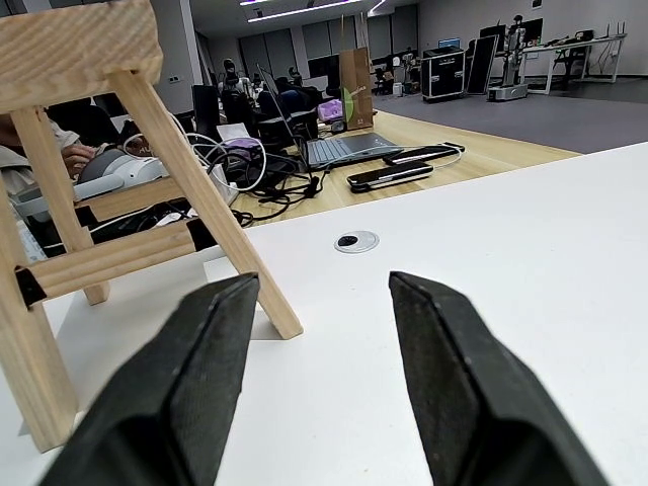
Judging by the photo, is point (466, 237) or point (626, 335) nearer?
point (626, 335)

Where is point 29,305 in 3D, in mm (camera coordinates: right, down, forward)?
(-196, 30, 204)

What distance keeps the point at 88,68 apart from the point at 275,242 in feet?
0.903

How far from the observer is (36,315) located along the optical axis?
0.212 m

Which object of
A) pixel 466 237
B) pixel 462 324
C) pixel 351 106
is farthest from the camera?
pixel 351 106

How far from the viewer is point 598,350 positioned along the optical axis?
0.208 m

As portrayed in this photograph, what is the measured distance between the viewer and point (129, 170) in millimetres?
601

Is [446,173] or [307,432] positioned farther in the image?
[446,173]

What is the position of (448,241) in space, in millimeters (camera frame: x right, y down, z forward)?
(146, -23, 360)

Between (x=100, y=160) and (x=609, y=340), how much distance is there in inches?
31.02

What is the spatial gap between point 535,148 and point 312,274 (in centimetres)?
57.7

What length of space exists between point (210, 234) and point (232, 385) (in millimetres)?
175

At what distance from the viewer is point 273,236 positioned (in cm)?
45.2

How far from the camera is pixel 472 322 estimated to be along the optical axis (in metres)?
0.065

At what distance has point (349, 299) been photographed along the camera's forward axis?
0.296 metres

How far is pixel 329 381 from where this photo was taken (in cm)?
21.9

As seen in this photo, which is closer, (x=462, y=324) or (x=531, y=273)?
(x=462, y=324)

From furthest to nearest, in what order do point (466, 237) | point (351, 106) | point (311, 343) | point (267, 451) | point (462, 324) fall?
point (351, 106)
point (466, 237)
point (311, 343)
point (267, 451)
point (462, 324)

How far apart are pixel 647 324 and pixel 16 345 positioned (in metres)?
0.427

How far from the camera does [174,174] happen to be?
0.214 metres

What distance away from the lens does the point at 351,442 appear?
18.0cm

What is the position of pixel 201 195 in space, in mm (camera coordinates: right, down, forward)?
(-87, -47, 221)

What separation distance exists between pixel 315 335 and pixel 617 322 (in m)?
0.227
